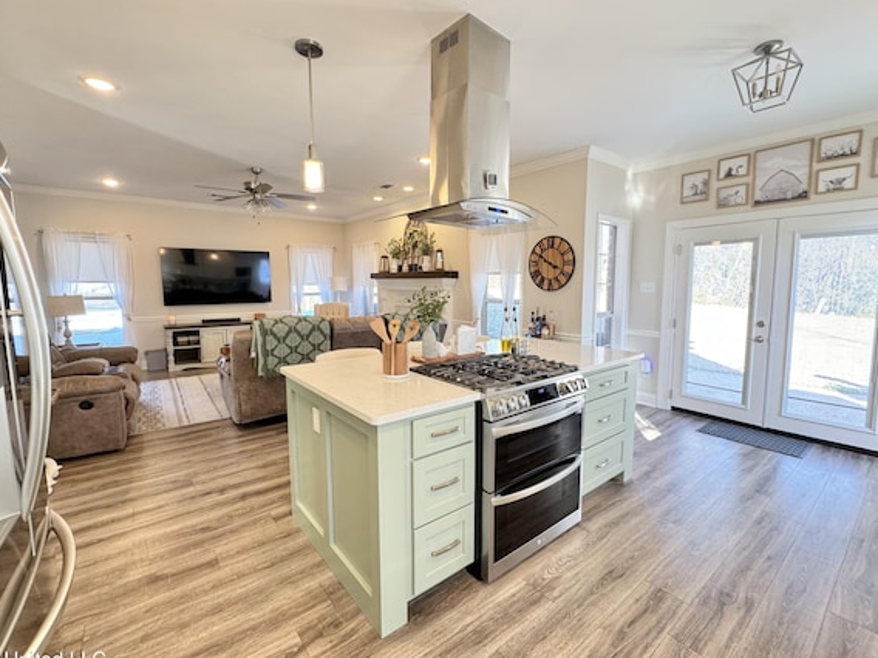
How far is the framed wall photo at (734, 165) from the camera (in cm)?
398.4
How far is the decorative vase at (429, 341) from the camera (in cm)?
258.4
